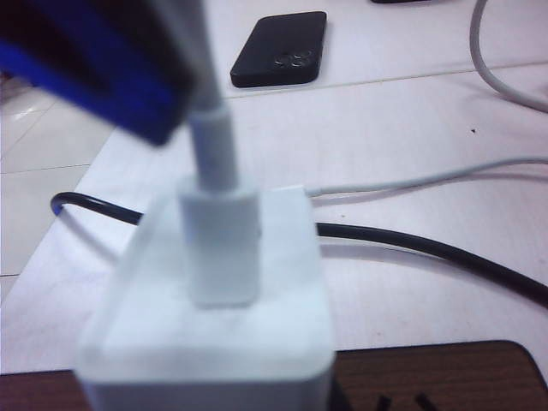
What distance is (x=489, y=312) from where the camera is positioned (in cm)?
17.3

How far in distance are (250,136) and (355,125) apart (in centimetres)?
8.1

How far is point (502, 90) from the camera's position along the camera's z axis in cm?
29.4

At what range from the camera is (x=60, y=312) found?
20.4 cm

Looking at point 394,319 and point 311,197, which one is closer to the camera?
point 394,319

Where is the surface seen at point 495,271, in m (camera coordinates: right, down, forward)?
(0.100, 0.031, 0.181)

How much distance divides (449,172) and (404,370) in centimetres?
14.6

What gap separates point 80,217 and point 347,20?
36.7 cm

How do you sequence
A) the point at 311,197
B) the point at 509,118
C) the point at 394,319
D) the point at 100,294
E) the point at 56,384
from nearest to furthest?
the point at 56,384 → the point at 394,319 → the point at 100,294 → the point at 311,197 → the point at 509,118

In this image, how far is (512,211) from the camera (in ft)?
0.70

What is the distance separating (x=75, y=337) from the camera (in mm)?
191

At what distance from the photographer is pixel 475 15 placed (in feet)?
0.96

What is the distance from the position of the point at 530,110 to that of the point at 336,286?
8.11 inches

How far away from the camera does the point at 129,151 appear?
12.27 inches

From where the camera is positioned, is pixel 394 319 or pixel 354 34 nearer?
pixel 394 319

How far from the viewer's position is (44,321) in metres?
0.20

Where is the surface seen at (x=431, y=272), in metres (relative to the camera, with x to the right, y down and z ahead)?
(0.075, 0.034, 0.192)

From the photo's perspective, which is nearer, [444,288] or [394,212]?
[444,288]

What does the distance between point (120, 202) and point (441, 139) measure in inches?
8.82

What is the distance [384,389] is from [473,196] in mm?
142

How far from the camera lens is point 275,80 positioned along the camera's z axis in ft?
1.20

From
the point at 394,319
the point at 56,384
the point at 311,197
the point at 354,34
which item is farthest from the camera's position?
the point at 354,34

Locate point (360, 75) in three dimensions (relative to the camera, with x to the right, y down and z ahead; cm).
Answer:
(7.4, -11.7, 35.5)
